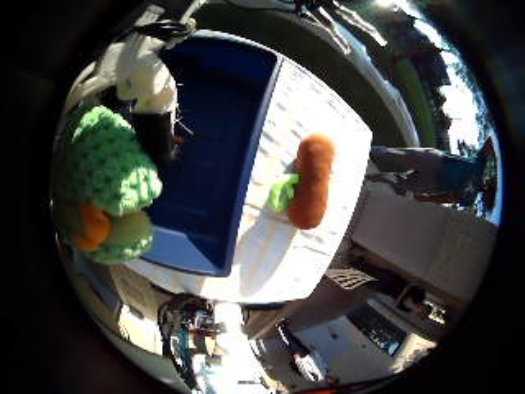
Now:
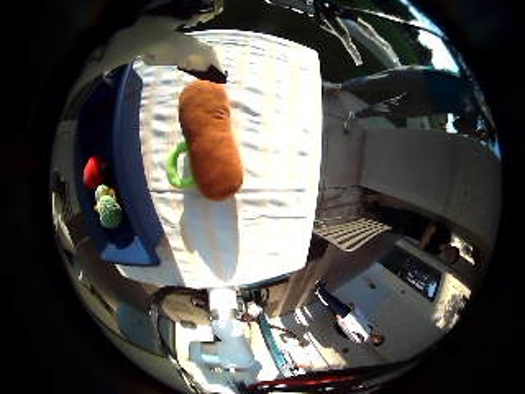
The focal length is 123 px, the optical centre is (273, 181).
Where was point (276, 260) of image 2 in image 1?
[294, 285]
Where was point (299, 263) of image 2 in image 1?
[306, 292]
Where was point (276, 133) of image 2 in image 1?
[336, 189]
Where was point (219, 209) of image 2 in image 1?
[281, 233]
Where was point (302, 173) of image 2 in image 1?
[340, 221]
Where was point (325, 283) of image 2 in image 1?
[288, 323]
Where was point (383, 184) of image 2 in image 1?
[373, 243]
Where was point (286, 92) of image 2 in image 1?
[349, 161]
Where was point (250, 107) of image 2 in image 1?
hidden
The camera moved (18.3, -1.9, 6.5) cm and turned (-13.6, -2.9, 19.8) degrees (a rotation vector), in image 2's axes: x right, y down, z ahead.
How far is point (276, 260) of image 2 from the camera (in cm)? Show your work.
Same point in image 1: (294, 285)
Lens distortion: too large to triangulate
Depth by eye ≈ 33.5 cm
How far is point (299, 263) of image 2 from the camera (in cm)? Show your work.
Same point in image 1: (306, 292)
Lens distortion: too large to triangulate
Depth by eye ≈ 37.4 cm
